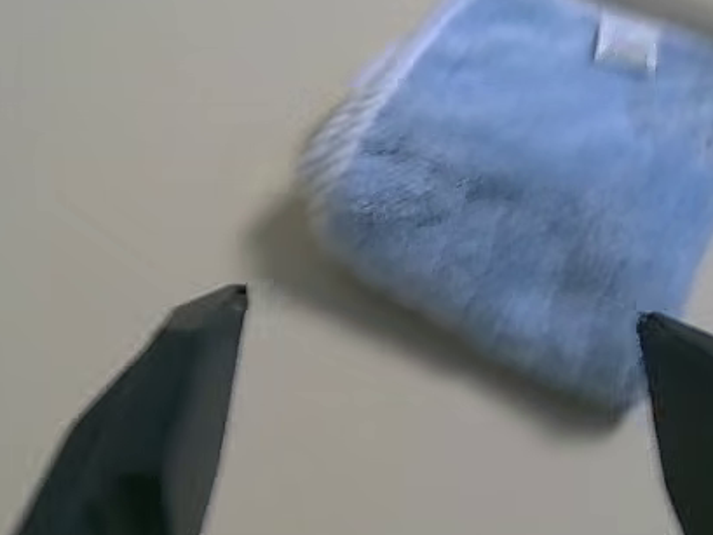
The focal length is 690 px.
Of the spot at (373, 331) and the spot at (60, 58), the camera is farther from the spot at (60, 58).
The spot at (68, 469) is at a depth of 8.0 cm.
Looking through the camera, the spot at (323, 279) is about 23.2 cm away.
The spot at (398, 405) lies at roughly 20.8 cm from the camera.
Taking depth into account, the spot at (60, 58) and the spot at (398, 405) are 18.9 cm apart.
The spot at (283, 154) sits 25.9 cm from the camera.
